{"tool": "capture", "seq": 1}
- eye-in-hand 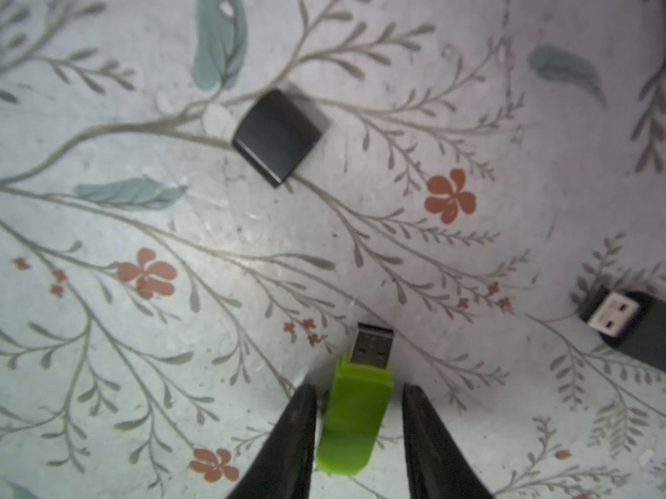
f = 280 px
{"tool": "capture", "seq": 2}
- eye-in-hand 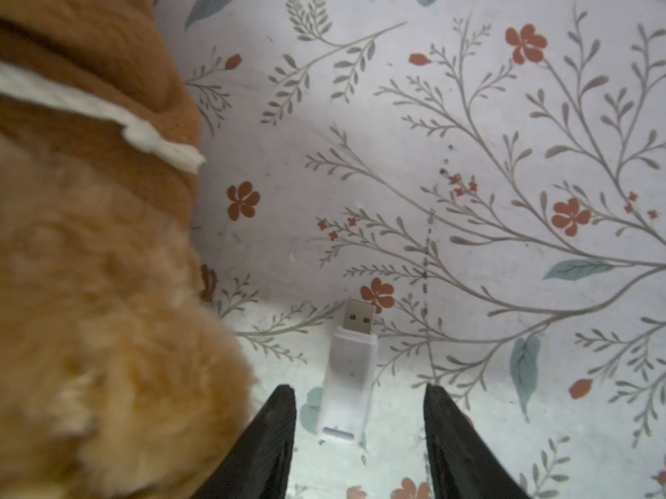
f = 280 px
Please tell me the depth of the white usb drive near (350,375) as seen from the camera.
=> 0.123 metres
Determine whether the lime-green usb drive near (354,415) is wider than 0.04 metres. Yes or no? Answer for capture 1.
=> No
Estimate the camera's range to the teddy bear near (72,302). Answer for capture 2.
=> 0.051 metres
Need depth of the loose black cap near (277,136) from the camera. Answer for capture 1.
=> 0.065 metres
